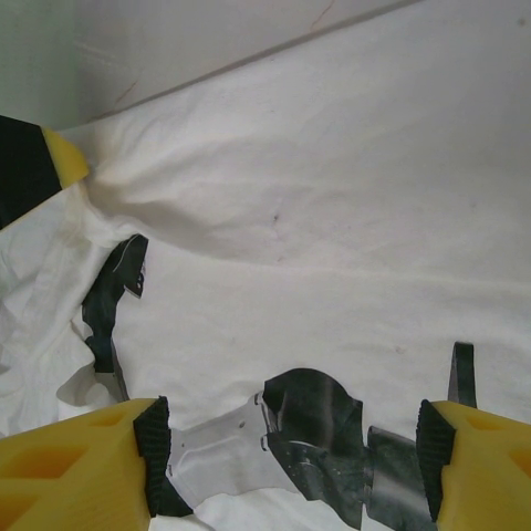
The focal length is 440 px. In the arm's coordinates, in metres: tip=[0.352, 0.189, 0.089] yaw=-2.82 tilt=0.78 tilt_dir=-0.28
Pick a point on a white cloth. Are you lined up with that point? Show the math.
White cloth: at (412, 183)
Spot straight below the gripper: (426, 354)
Error right in the image ≈ -0.007 m
Error up in the image ≈ 0.059 m
Image right, in the arm's axes = (cos(yaw), sin(yaw)) = (cos(-2.82), sin(-2.82)) = (-0.949, -0.316)
Image up, in the arm's axes = (-sin(yaw), cos(yaw)) = (0.316, -0.949)
Move = error right × image right + error up × image up = -0.007 × (-0.949, -0.316) + 0.059 × (0.316, -0.949) = (0.025, -0.054) m
New position = tip + move = (0.352, 0.189) + (0.025, -0.054) = (0.377, 0.135) m
Distance to move = √(0.025² + (-0.054)²) = 0.060 m
Lined up (within 0.02 m)? 0.060 ≥ 0.02, so no
